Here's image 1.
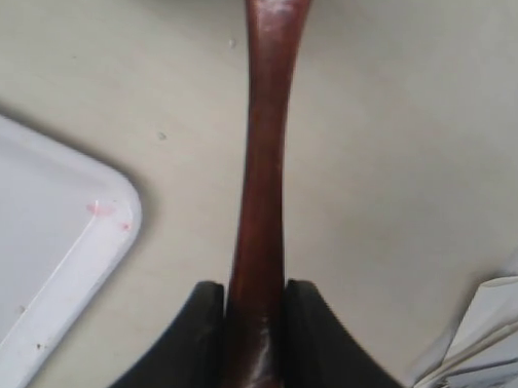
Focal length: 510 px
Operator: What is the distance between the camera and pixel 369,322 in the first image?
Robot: 382 mm
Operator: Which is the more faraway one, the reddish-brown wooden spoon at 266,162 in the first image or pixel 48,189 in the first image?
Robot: pixel 48,189 in the first image
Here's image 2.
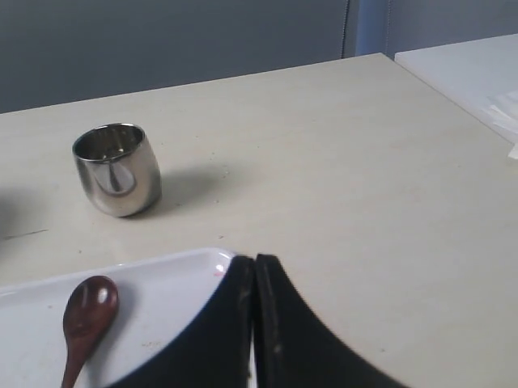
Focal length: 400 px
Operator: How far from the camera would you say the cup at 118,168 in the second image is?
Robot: 359 mm
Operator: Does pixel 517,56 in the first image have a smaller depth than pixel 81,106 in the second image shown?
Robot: yes
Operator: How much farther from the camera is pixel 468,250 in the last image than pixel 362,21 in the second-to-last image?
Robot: 79 mm
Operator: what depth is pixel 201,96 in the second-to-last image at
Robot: 222 mm
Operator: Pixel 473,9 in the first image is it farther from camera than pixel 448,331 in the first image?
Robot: no
